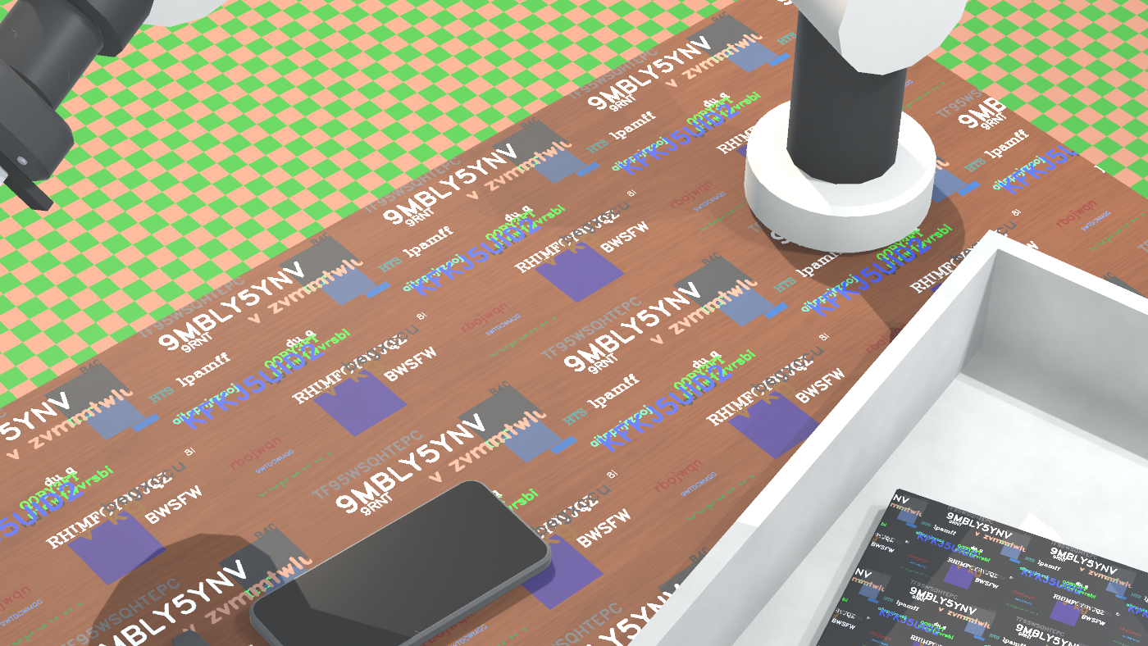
1. I'm wondering how far the phone at (407, 576) is from pixel (952, 535). Round it. Don't use digits.
one foot
2. Which is more close to camera, pixel (950, 66) or pixel (1143, 312)?
pixel (1143, 312)
3. What's the as-the-crow-flies distance from pixel (1143, 312) to pixel (608, 484)? Round it. Don't use digits.
one foot
4. Please compute the straight-line distance between pixel (1073, 470) and pixel (471, 510). Round it. Don't use digits.
one foot
